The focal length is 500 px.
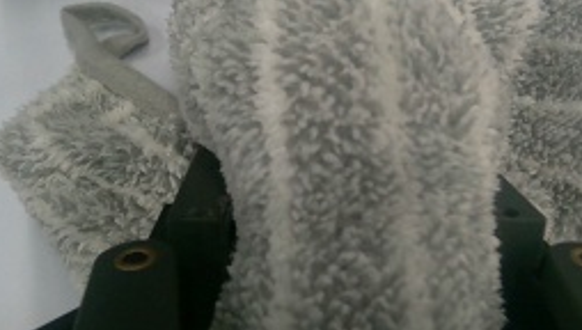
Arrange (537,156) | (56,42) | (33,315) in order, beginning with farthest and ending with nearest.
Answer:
1. (56,42)
2. (33,315)
3. (537,156)

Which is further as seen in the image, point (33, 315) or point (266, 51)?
point (33, 315)

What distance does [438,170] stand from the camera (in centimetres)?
6.9

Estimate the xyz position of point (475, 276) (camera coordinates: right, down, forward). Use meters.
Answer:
(0.025, 0.015, 0.068)

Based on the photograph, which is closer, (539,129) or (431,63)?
(431,63)

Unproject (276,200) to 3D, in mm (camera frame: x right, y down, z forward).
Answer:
(-2, 5, 68)

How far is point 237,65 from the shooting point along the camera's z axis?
74 mm

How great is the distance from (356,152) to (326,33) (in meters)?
0.019

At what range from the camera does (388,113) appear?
70 millimetres

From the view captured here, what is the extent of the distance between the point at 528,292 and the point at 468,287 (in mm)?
14

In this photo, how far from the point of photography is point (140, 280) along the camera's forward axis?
0.067m

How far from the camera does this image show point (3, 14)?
0.179m

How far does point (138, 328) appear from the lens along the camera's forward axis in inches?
2.27

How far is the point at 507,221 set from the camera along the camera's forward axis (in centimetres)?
7.3

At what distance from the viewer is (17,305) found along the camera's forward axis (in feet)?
0.448

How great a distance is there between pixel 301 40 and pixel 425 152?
24mm

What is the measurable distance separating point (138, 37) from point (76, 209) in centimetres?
7.0

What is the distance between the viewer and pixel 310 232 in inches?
2.61

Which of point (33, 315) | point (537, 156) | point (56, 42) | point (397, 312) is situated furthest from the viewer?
point (56, 42)

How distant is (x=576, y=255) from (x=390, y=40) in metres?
0.040

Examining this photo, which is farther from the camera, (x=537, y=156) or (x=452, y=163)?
(x=537, y=156)

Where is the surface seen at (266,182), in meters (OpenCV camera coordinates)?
(-0.003, 0.002, 0.069)

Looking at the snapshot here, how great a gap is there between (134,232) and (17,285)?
5.8cm
